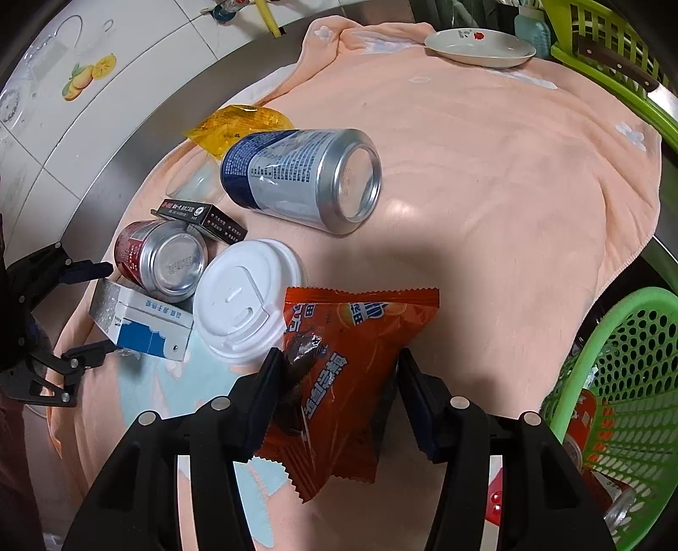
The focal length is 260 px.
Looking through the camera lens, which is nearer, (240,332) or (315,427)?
(315,427)

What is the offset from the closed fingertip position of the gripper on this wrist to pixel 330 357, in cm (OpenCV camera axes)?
(-0.4, -1.2, -3.9)

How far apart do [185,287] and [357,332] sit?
0.496 feet

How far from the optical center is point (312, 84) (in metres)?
0.309

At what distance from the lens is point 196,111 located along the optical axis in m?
0.302

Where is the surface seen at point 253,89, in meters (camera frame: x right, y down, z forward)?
(-0.134, -0.313, 0.307)

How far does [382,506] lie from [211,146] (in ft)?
1.021

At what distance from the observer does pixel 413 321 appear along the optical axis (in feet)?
0.325

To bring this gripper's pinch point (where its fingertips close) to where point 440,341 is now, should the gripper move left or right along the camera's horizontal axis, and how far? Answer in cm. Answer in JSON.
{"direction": "right", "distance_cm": 5.0}

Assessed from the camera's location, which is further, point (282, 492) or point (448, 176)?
point (448, 176)

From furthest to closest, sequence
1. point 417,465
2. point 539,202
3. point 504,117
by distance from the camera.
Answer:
point 504,117 > point 539,202 > point 417,465

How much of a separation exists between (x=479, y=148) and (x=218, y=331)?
0.757 feet

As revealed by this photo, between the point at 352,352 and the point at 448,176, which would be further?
the point at 448,176

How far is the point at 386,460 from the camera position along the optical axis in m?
0.106

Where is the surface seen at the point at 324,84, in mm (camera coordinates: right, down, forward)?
(-21, -297, 296)

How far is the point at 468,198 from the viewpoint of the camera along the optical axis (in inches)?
5.84

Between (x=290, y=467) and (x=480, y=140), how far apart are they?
0.800ft

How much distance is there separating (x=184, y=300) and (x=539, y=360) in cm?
25.4

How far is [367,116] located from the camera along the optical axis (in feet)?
0.729

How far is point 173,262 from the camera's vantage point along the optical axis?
0.536 feet

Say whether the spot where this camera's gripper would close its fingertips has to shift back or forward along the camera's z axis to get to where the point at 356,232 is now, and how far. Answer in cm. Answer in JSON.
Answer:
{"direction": "forward", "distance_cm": 3.7}

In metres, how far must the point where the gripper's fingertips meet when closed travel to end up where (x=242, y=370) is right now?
0.070

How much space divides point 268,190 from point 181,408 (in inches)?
6.73

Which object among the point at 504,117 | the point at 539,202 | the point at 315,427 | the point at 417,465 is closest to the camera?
the point at 315,427

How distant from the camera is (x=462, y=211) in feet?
0.480

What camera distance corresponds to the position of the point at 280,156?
13.3 centimetres

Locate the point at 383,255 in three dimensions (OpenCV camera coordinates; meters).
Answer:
(0.027, -0.019, 0.153)
